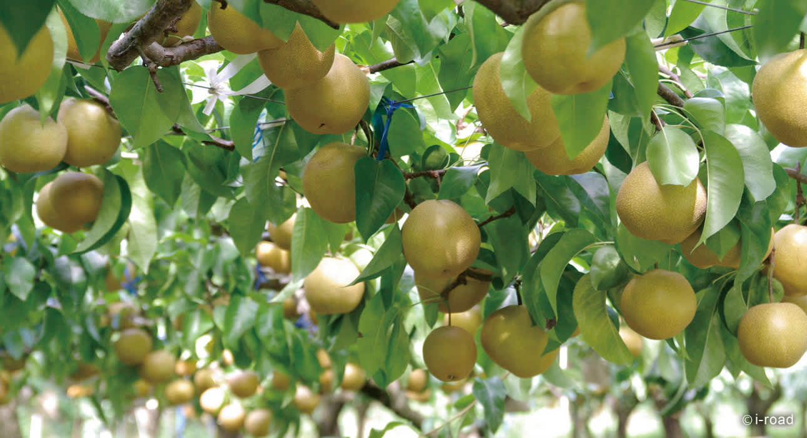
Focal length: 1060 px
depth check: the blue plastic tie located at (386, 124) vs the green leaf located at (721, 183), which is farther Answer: The blue plastic tie is the more distant one.
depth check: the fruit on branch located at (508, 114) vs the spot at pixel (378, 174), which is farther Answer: The spot at pixel (378, 174) is the more distant one.
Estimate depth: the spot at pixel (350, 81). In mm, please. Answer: The depth is 1165 mm.
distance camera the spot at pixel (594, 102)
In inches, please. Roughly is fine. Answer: About 37 in from the camera.
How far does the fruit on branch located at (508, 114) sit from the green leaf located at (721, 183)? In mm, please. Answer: I get 253 mm.
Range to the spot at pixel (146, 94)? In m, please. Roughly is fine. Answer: About 1.19 m from the camera.
